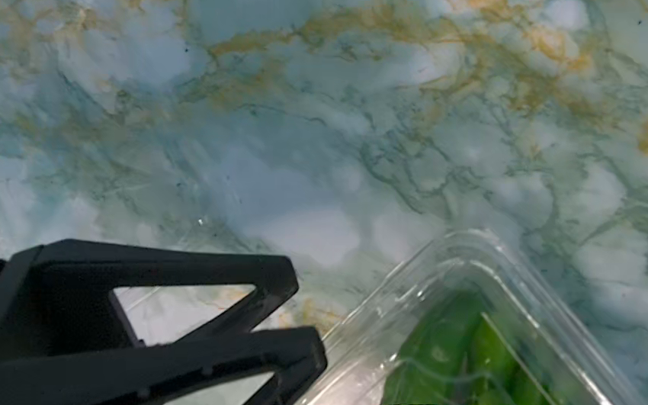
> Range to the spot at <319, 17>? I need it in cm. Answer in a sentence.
It's about 21.8 centimeters away.
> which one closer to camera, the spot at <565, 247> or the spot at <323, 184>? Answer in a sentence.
Pretty sure it's the spot at <565, 247>.
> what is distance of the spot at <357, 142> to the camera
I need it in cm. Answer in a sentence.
It's roughly 21.4 centimeters from the lens.
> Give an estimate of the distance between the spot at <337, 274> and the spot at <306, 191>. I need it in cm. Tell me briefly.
Straight line: 3.7 centimeters.
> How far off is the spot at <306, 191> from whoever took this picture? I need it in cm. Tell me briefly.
Roughly 22.7 centimeters from the viewpoint.
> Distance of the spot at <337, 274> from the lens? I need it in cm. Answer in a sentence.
The camera is 22.2 centimeters from the spot at <337, 274>.
